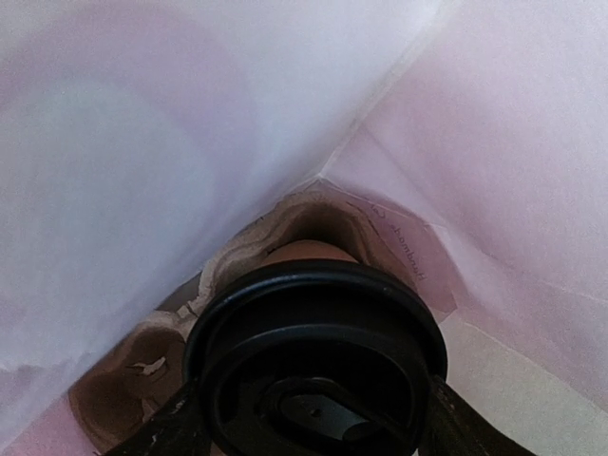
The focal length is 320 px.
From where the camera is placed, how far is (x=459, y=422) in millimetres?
65

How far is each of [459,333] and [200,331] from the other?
17.5 cm

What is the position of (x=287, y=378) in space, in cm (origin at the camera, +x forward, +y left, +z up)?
(8.1, 0.6, -4.1)

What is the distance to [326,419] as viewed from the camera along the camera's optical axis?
0.276 ft

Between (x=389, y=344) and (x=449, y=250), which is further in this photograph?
(x=449, y=250)

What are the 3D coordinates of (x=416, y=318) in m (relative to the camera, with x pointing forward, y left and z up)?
(0.090, -0.032, -0.028)

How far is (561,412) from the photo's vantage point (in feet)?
0.556

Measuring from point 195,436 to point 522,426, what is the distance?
23.1 cm

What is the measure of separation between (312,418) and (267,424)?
14 millimetres

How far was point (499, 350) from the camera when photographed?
189 millimetres

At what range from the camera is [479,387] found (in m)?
0.182

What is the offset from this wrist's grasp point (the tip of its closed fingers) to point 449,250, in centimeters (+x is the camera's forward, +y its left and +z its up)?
(9.8, -8.8, 3.9)

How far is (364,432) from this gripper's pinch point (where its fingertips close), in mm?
20

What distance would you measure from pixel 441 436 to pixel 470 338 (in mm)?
141

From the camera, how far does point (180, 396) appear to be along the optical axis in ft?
0.259

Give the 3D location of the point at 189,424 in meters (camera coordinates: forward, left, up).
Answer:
(0.076, 0.034, -0.057)

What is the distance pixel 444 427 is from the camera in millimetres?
72

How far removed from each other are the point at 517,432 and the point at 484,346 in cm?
8.1

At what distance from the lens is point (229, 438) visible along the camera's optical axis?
82 mm

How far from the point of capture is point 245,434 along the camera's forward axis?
8.3cm

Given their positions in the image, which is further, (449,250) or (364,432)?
(449,250)

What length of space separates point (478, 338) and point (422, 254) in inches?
3.01
